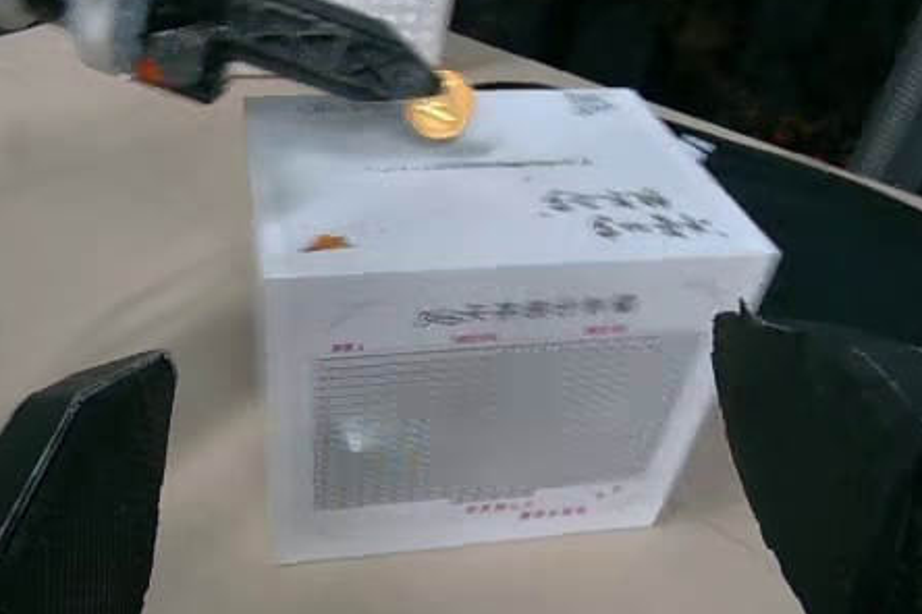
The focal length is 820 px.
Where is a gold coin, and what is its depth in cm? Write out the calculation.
Pixel: (439, 117)
Endpoints: (421, 133), (466, 85)
Size in pixels = √((466 - 421)² + (133 - 85)²) = 66 px
True size ≈ 2.3 cm
Distance from the camera = focal length × true size / size in pixels = 820 × 2.3 / 66 = 28.6 cm
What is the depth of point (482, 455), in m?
0.300
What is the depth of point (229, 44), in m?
0.262
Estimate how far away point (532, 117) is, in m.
0.324
